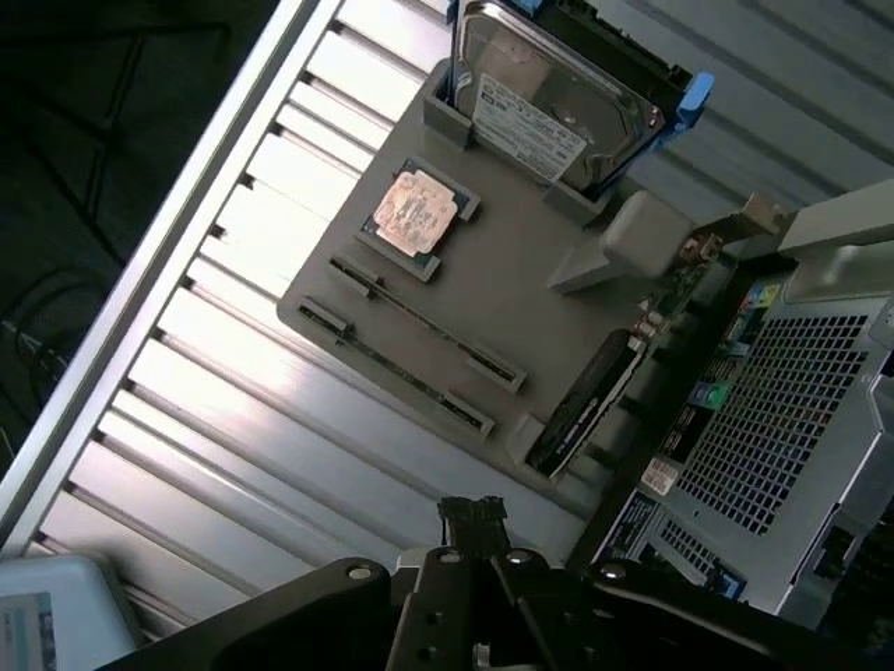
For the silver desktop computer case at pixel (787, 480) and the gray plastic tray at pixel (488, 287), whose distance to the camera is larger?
the gray plastic tray
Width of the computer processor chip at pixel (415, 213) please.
4.3 cm
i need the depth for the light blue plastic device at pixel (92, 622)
33.6 cm
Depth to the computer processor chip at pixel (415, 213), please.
34.7 cm
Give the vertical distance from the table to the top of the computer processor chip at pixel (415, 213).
2.3 cm
